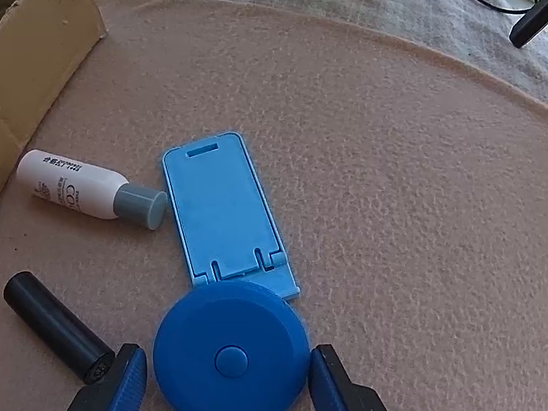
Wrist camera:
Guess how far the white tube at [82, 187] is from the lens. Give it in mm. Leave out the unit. 141
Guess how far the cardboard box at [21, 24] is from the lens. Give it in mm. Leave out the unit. 132
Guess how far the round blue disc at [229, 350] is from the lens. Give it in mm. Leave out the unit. 113
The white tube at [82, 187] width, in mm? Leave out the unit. 19
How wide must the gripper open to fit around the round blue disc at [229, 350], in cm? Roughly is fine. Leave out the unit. 5
